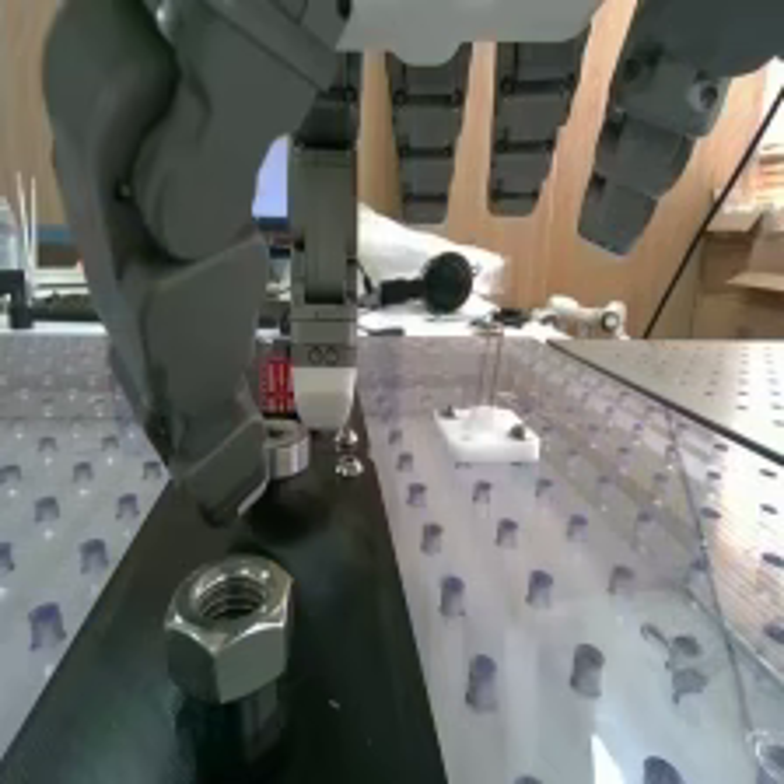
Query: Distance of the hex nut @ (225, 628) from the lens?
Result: 2.8 inches
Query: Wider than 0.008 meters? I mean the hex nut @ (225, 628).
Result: yes
